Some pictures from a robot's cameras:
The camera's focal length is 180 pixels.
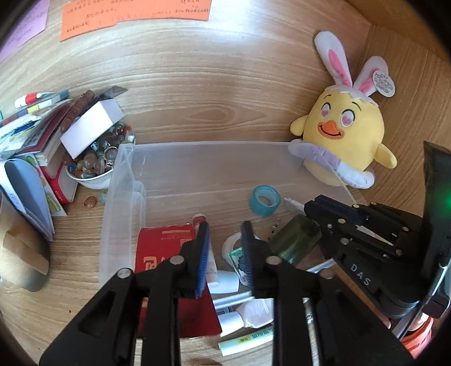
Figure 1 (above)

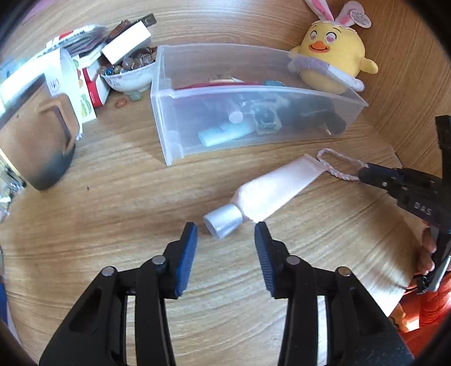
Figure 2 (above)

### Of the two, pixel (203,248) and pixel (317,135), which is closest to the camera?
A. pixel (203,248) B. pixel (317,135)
A.

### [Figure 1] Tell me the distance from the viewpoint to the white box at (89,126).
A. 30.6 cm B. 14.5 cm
B.

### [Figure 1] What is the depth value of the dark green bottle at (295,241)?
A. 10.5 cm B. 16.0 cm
B.

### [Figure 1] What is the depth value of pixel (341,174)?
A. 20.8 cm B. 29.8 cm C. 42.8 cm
A.

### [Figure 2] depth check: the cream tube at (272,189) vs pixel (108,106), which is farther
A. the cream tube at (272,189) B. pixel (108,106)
B.

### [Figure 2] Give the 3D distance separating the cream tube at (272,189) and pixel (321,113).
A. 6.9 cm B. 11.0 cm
B.

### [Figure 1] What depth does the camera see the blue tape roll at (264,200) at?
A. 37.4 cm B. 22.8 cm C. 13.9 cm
B.

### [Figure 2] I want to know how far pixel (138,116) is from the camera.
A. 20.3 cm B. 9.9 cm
A.

